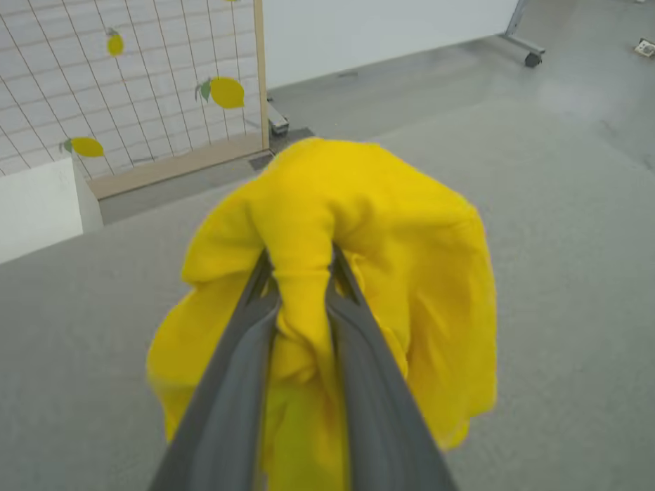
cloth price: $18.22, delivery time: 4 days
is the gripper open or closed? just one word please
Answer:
closed
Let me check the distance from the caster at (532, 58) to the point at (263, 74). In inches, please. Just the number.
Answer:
48.9
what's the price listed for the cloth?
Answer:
the cloth is listed at $18.22.
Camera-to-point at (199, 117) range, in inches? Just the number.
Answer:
30.8
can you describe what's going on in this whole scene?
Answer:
a gripper with two grey fingers is holding a bunched-up yellow cloth above a plain grey surface. behind it there's a wood-framed panel with a grid and yellow lemon-like shapes on it, next to a plain white panel. a wheeled foot can be seen on the floor toward the top right.
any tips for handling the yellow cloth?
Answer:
it's soft and floppy, so keep a steady grip on a bunched part and move it slowly so it doesn't slip or snag.
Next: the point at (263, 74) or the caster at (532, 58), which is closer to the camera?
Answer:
point at (263, 74)
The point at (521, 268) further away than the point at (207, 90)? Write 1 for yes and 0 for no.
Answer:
0
